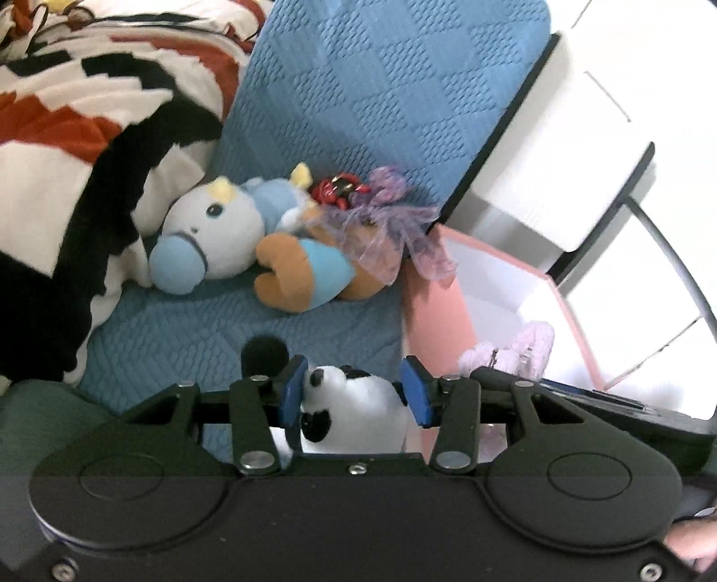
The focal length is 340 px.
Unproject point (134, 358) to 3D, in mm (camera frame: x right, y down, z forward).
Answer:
(-243, 84, 304)

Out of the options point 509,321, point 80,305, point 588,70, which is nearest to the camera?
point 80,305

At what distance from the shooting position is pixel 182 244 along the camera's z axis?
1.110 ft

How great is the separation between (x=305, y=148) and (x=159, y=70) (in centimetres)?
27.3

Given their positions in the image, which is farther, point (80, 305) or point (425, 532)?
point (80, 305)

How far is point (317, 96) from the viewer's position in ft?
1.422

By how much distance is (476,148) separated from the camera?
0.458 metres

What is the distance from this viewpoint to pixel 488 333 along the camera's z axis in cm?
61.3

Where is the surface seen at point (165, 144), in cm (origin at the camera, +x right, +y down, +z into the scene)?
(-24.4, -17.5, 35.4)

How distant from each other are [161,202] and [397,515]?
444 millimetres

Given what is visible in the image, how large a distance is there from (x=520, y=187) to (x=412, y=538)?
1.993ft

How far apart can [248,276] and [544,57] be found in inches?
22.16

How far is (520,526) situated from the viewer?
1.54 inches

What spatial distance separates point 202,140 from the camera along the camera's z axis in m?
0.444

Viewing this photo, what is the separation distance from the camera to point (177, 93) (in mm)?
373

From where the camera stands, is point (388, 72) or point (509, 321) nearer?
point (388, 72)

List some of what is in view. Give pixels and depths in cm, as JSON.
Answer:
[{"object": "blue back cushion", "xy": [380, 89], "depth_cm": 42.4}, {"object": "white-and-blue horse plush", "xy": [215, 233], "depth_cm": 36.1}, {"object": "pink box", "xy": [437, 313], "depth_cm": 46.7}, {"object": "blue sofa seat", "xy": [179, 340], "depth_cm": 34.6}, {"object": "small panda plush", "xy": [358, 398], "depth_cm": 14.0}, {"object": "orange bear plush", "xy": [305, 273], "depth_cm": 37.7}]

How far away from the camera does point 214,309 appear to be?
15.49 inches
